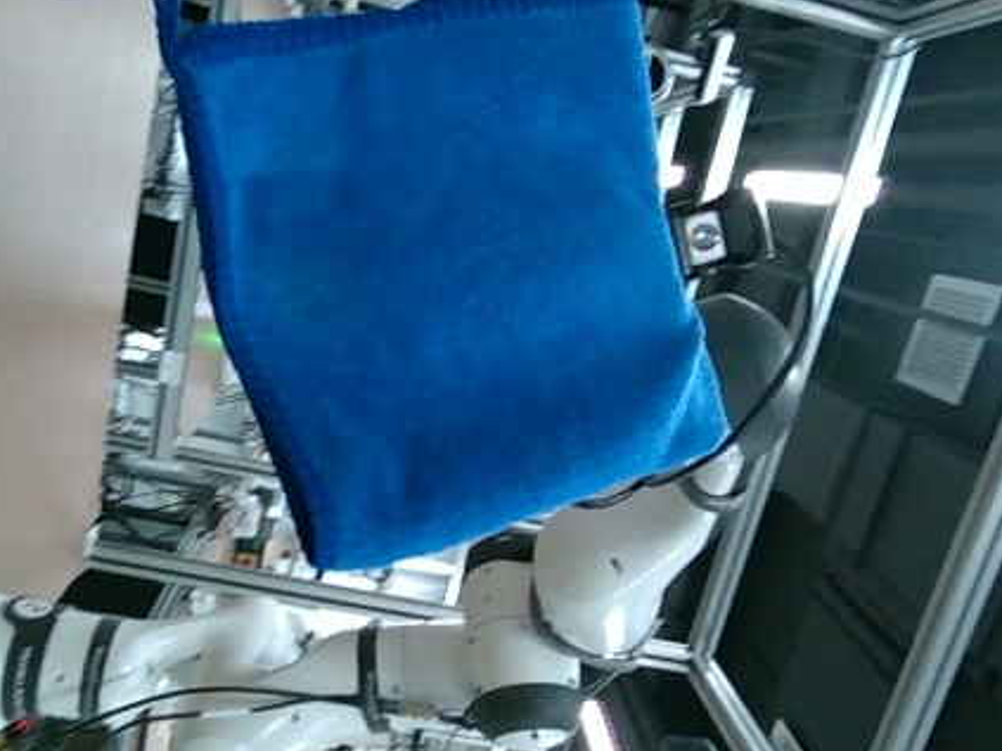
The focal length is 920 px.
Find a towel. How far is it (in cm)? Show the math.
Location: (460, 323)
Endpoints: (207, 277), (650, 115)
Apparent span = √((650 − 207)² + (277 − 115)²) = 472 px
Physical span ≈ 11.7 cm
Distance = focal length × physical span / apparent span = 920 × 11.7 / 472 = 22.8 cm
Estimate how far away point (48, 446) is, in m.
1.28
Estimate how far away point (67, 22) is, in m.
1.03
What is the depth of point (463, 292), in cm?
22.0
